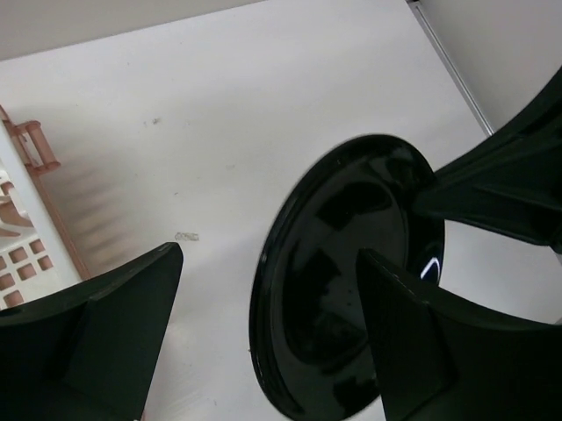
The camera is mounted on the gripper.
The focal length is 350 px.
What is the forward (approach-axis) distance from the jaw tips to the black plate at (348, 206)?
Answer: Around 3.4 centimeters forward.
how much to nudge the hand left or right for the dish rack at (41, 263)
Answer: Estimate: 26.9 centimeters to the left.
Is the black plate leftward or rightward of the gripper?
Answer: That's right.
